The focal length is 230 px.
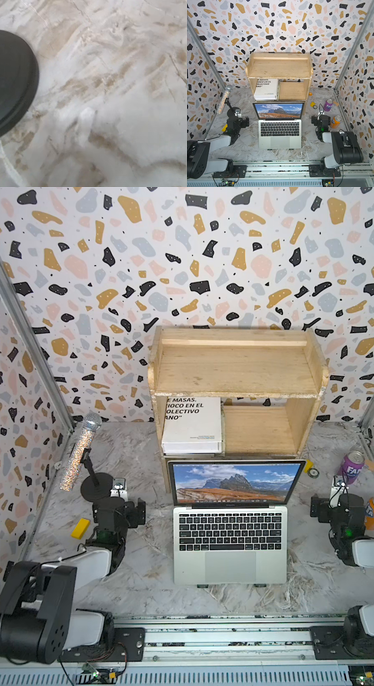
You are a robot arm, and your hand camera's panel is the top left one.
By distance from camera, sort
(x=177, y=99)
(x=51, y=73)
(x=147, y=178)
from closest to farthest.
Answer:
1. (x=147, y=178)
2. (x=177, y=99)
3. (x=51, y=73)

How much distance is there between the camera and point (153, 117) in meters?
0.192

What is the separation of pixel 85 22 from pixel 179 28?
0.094 meters

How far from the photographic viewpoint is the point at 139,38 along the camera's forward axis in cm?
22.7

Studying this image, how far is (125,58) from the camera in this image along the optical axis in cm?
21.8

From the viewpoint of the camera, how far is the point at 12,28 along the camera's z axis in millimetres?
250

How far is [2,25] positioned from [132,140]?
0.184 m

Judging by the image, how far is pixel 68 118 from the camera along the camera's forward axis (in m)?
0.198

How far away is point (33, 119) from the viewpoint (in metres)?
0.201

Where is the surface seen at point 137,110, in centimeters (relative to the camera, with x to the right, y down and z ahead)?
(3.5, 1.2, 19.5)

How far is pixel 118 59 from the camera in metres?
0.218

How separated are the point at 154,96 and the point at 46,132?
9.4 cm

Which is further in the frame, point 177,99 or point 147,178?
point 177,99

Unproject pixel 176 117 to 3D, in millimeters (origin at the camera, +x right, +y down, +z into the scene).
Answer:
(64, 16, 190)

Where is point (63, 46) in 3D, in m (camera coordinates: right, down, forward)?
(-0.031, -0.046, 0.232)

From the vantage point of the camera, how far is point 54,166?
0.182 meters

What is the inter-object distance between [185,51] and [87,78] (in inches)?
3.67

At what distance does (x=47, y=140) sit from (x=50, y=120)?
1.6cm

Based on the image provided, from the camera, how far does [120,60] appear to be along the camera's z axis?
218 millimetres

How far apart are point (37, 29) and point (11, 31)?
30 mm

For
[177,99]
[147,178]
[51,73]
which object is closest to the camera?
[147,178]
